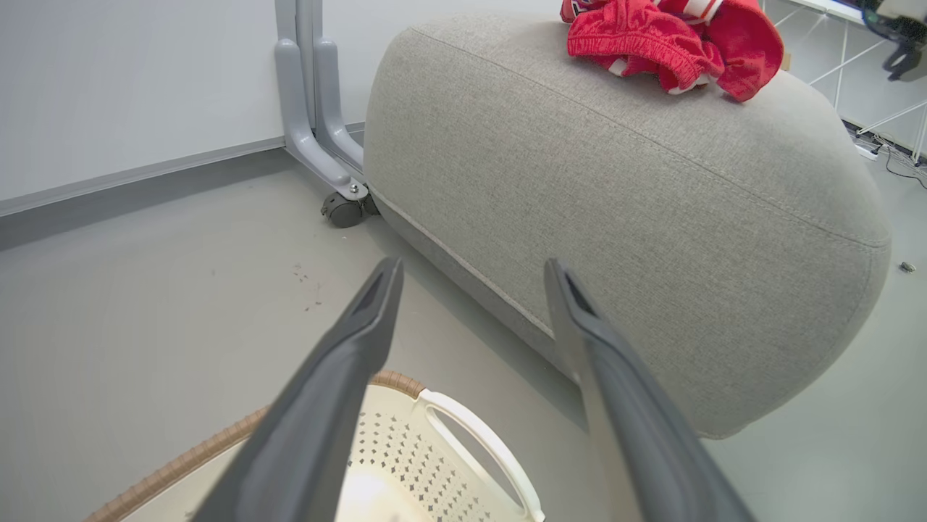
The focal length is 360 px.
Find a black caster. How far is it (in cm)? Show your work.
Location: (342, 211)
Edges: (323, 204), (361, 220)
Apparent size = √((361 − 323)² + (220 − 204)²) = 41 px
Physical size ≈ 6.5 cm
Depth = focal length × physical size ÷ apparent size = 360 × 6.5 ÷ 41 = 57.1 cm
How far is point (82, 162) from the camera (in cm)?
43.0
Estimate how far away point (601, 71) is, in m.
0.322
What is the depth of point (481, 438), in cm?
23.3
